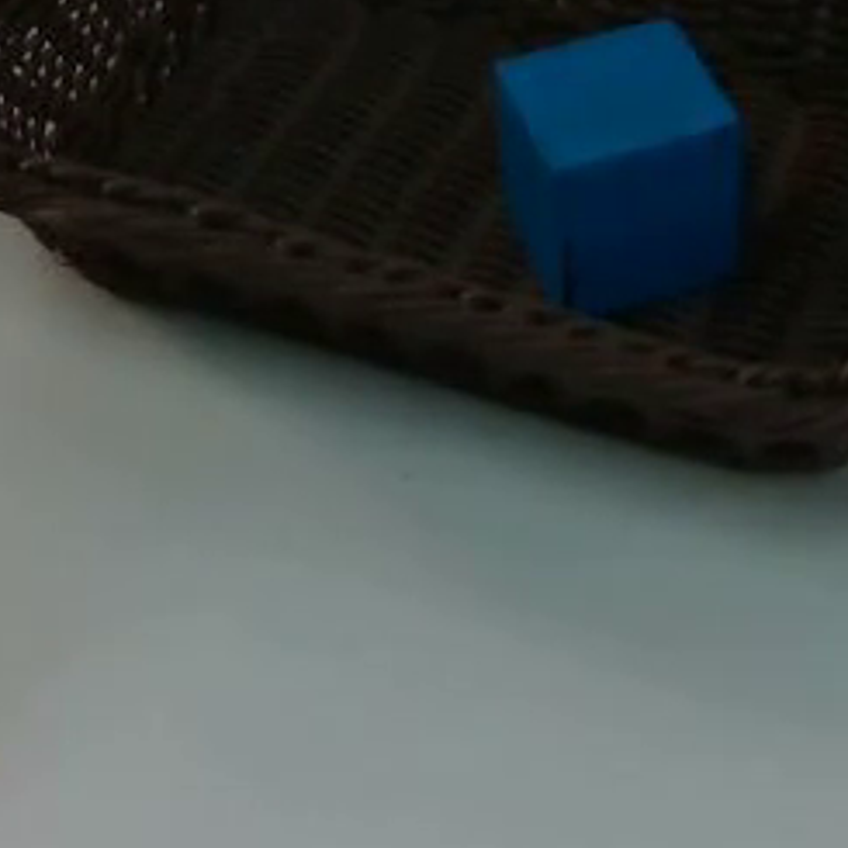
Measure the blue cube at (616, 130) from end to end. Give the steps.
Real size ≈ 7.0 cm
Edge pixels: (592, 34), (659, 303)
Size in the image = √((659 − 592)² + (303 − 34)²) = 277 px
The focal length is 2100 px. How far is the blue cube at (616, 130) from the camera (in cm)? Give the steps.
Depth = focal length × real size ÷ size in the image = 2100 × 7.0 ÷ 277 = 53.1 cm
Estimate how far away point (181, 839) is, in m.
0.463
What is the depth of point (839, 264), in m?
0.552
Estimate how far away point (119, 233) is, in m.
0.513
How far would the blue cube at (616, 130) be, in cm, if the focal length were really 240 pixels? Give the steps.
Depth = focal length × real size ÷ size in the image = 240 × 7.0 ÷ 277 = 6.1 cm
